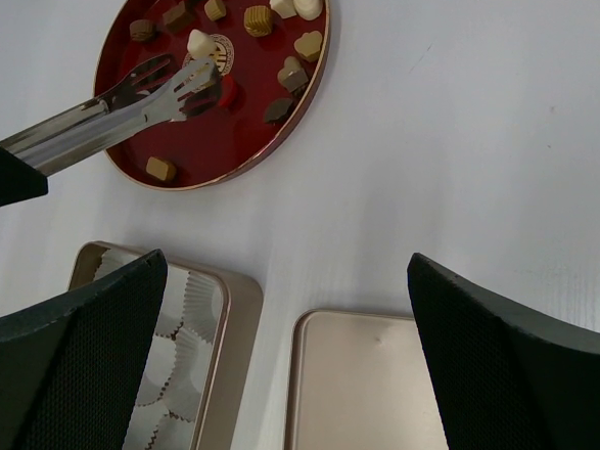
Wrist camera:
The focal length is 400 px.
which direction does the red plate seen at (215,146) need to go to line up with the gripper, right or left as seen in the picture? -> Right
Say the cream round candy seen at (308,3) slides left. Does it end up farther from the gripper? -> No
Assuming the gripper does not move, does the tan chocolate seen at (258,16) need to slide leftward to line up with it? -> No
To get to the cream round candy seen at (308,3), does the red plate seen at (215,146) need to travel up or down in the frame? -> Up
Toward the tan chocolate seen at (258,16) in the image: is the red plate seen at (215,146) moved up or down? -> Up
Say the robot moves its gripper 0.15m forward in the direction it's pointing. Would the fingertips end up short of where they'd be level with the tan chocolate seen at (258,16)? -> Yes
